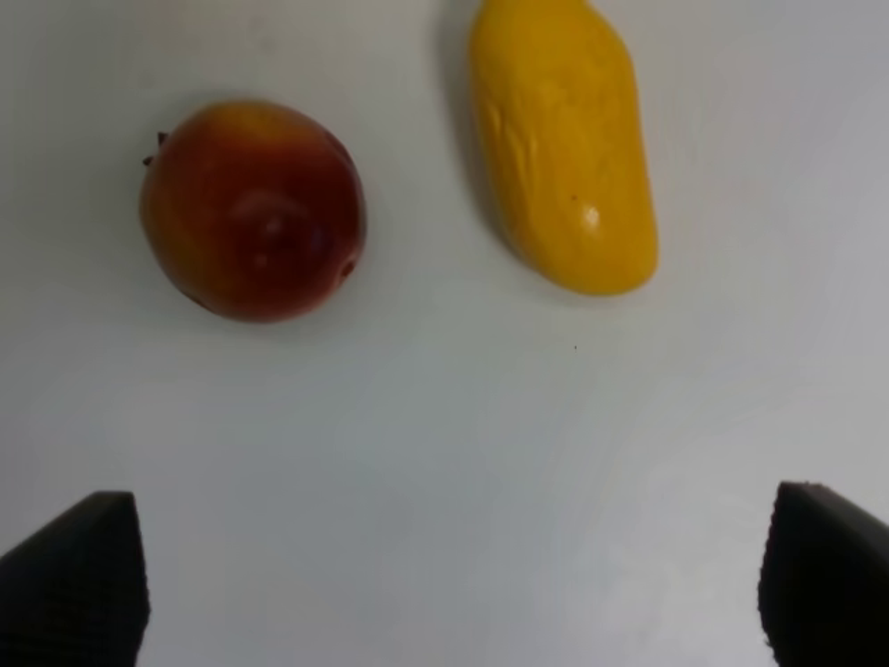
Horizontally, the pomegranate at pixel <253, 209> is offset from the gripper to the left.
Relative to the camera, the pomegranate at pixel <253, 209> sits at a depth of 28 cm.
